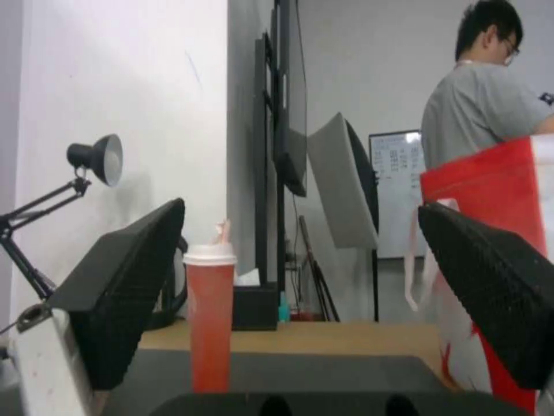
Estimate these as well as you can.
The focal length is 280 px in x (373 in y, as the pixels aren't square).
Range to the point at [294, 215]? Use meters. 3.182 meters from the camera.
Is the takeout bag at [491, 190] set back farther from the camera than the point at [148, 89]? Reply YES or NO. NO
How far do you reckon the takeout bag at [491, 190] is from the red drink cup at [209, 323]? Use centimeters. Approximately 40.8 centimeters.
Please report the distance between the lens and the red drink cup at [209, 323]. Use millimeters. Around 428 millimeters.
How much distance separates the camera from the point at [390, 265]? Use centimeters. Approximately 306.5 centimeters.
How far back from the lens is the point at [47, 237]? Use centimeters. Depth: 105.8 centimeters.
